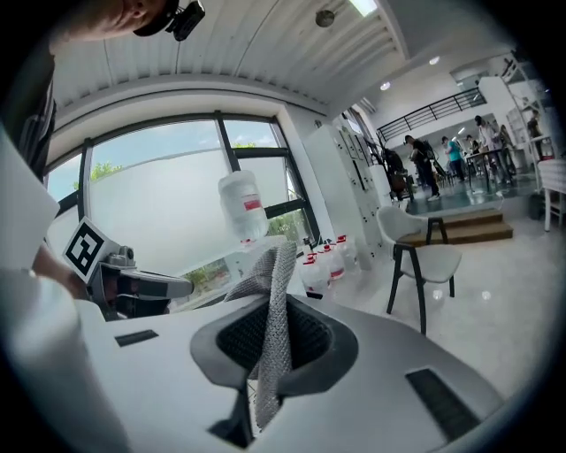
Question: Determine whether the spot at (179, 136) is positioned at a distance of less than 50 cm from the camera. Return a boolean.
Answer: False

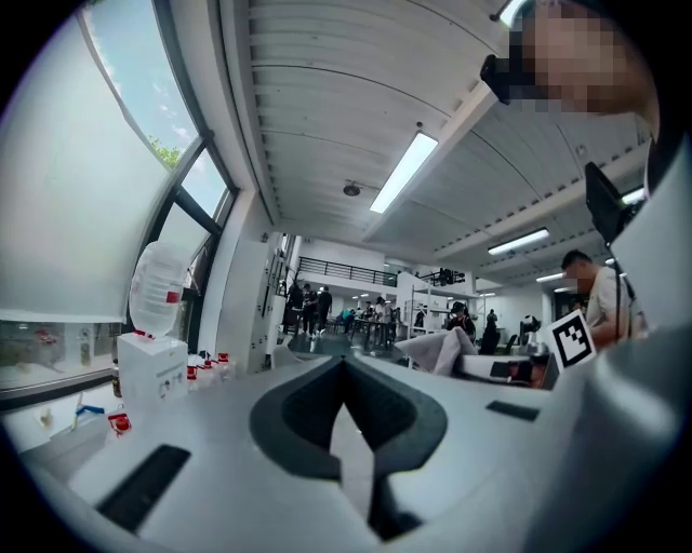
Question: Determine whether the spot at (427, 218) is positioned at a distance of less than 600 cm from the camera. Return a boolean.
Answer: True

